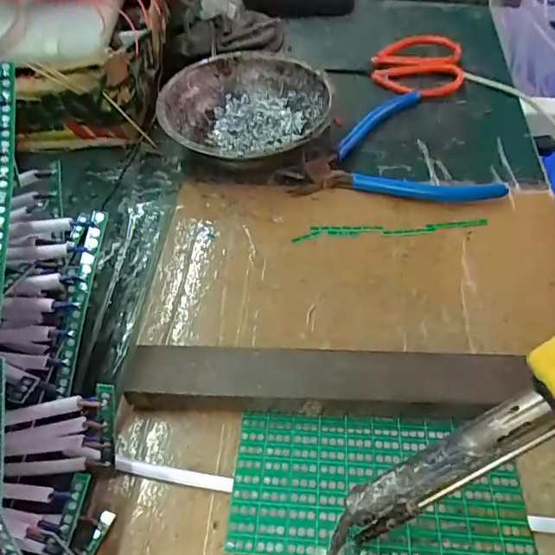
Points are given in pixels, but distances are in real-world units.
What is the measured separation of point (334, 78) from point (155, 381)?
332 mm

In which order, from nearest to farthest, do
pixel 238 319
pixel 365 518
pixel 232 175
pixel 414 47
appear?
1. pixel 365 518
2. pixel 238 319
3. pixel 232 175
4. pixel 414 47

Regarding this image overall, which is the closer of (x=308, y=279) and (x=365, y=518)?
(x=365, y=518)

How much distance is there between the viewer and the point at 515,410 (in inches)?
7.21

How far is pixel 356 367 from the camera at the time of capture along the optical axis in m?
0.26

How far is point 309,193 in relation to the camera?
359 millimetres

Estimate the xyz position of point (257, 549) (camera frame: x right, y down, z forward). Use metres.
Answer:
(-0.009, 0.115, 0.217)

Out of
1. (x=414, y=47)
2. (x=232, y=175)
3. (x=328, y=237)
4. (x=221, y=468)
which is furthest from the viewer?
(x=414, y=47)

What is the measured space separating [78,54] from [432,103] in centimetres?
27.8

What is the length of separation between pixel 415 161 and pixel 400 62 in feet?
0.40

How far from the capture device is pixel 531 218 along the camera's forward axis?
0.34m

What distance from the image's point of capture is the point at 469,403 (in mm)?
246

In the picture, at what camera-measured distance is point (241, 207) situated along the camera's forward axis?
14.00 inches

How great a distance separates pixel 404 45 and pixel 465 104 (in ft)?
0.28

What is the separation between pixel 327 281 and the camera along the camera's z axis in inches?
12.33

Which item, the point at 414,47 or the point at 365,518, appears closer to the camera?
the point at 365,518

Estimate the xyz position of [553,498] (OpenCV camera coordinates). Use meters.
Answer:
(0.126, 0.101, 0.234)

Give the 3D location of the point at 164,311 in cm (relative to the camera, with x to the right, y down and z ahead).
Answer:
(-6.7, 2.0, 30.3)

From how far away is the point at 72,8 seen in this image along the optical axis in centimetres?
38.4

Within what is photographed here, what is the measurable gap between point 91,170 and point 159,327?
15.9 centimetres

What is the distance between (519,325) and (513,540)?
119 millimetres

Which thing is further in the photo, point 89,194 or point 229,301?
point 89,194

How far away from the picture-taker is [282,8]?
516 mm
